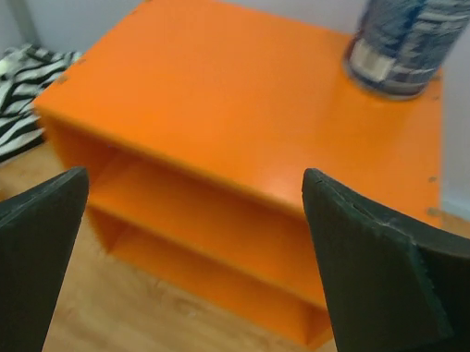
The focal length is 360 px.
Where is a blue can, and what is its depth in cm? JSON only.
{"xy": [420, 17], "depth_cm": 27.6}
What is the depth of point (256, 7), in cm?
57.8
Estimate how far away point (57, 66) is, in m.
0.85
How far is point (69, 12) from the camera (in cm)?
77.4
